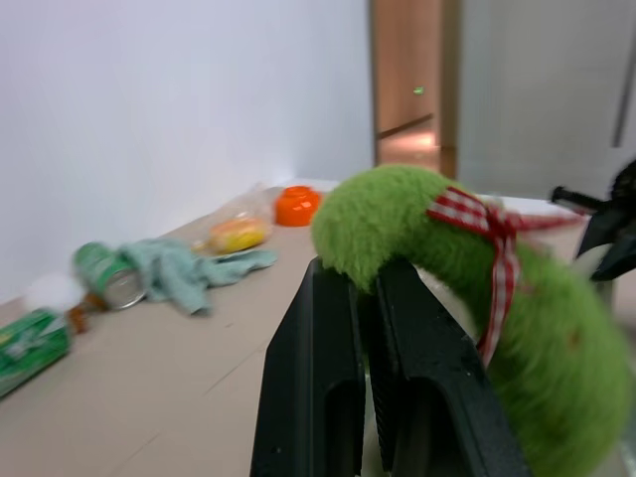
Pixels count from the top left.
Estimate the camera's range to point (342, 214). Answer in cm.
8.2 centimetres
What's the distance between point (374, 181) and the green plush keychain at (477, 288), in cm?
3.2 centimetres
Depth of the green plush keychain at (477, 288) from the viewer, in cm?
8.3 centimetres
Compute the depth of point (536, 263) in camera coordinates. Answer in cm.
8.0 centimetres
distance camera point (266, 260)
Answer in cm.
57.0 centimetres
